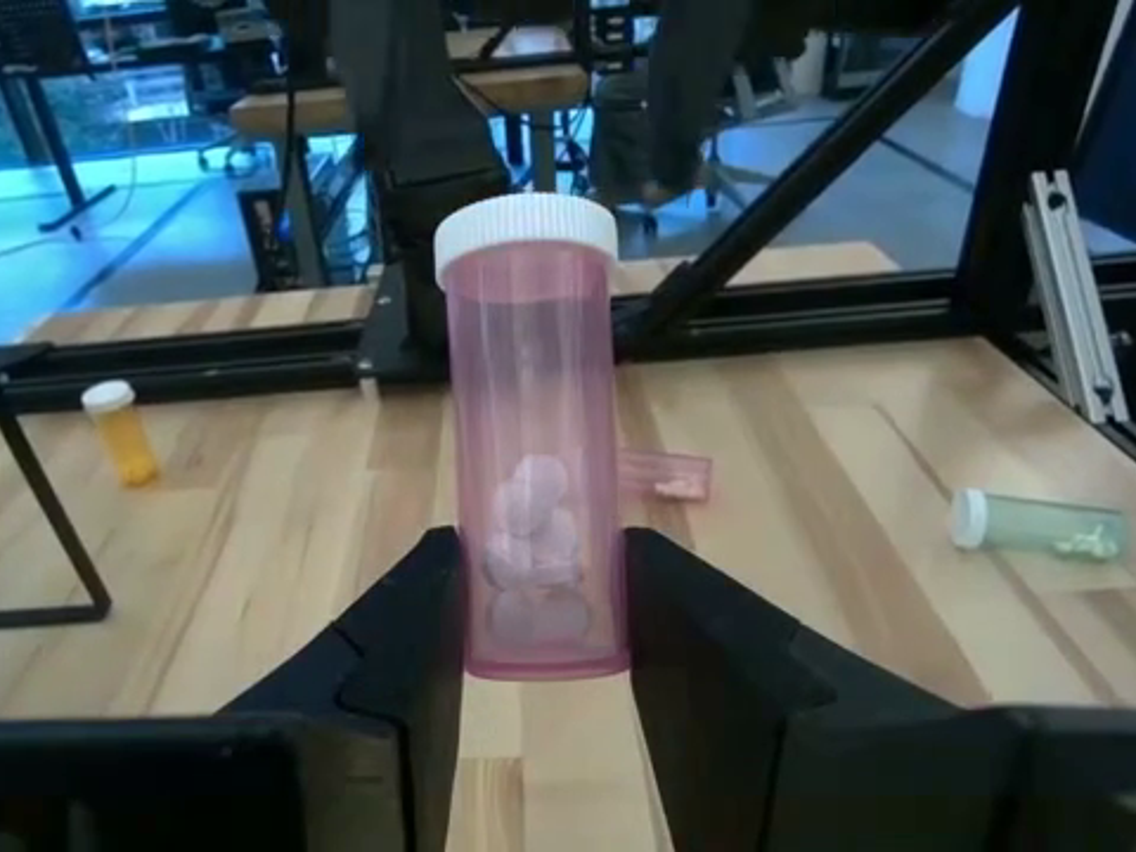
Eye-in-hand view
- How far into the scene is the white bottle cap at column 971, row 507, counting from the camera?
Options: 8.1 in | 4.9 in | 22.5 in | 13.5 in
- 13.5 in
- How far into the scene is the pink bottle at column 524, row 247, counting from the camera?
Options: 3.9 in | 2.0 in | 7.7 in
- 3.9 in
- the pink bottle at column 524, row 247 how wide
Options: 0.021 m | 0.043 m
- 0.021 m
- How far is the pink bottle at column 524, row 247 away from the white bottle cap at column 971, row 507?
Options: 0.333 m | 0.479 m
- 0.333 m
